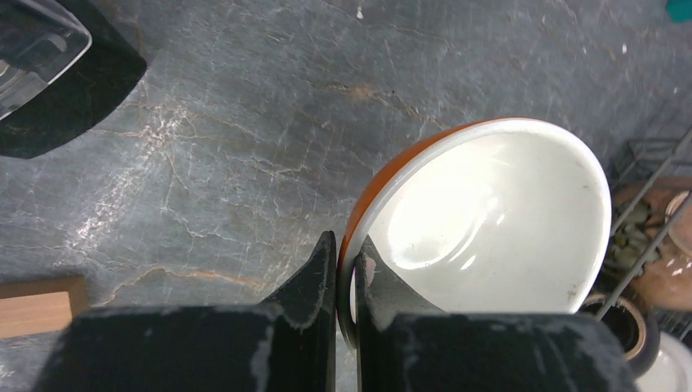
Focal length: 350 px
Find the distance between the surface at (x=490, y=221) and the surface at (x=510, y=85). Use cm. 20cm
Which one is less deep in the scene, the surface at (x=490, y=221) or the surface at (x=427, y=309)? the surface at (x=427, y=309)
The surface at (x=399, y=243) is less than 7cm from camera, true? no
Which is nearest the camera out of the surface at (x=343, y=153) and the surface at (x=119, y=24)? the surface at (x=119, y=24)
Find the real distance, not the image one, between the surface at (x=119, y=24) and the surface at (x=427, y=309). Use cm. 25cm
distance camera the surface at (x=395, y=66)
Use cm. 28cm
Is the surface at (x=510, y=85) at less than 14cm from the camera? no
